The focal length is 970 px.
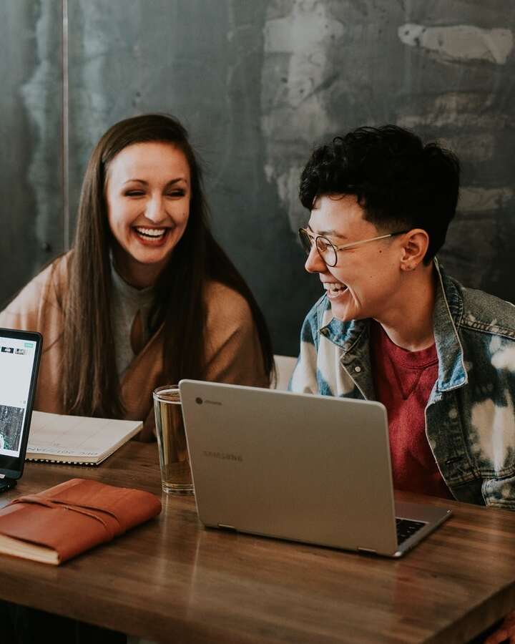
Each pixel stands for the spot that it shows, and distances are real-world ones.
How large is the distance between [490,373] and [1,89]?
209cm

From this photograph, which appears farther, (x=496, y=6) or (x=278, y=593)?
(x=496, y=6)

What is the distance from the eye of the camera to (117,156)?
7.70 ft

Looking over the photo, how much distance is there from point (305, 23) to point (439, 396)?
1.29 metres

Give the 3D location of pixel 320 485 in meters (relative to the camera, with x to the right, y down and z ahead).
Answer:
(0.09, 0.23, 1.34)

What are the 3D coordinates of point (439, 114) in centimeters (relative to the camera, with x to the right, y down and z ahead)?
(46, -52, 242)

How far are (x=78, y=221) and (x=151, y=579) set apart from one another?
53.2 inches

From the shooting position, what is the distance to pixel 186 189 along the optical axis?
2377 mm

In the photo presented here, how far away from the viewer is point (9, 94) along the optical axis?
3133mm

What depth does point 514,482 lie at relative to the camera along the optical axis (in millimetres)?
1686

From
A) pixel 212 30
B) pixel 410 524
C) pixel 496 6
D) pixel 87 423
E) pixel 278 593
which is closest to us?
pixel 278 593

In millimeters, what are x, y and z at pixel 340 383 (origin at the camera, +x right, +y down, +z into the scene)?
(163, 122, 1902)

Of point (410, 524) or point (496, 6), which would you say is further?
point (496, 6)

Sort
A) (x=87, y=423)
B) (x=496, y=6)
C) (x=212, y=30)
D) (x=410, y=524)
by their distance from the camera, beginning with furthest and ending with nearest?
(x=212, y=30) > (x=496, y=6) > (x=87, y=423) > (x=410, y=524)

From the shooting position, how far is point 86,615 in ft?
3.94

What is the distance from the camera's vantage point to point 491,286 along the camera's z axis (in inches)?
95.7

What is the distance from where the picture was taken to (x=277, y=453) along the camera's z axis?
1.34 meters

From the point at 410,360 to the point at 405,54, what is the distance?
0.96 metres

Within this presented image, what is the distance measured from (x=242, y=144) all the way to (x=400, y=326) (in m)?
1.08

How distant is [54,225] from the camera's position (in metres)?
3.14

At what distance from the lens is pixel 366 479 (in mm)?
1300

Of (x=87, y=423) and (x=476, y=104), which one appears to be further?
(x=476, y=104)

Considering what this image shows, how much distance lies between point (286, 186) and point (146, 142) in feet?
1.63
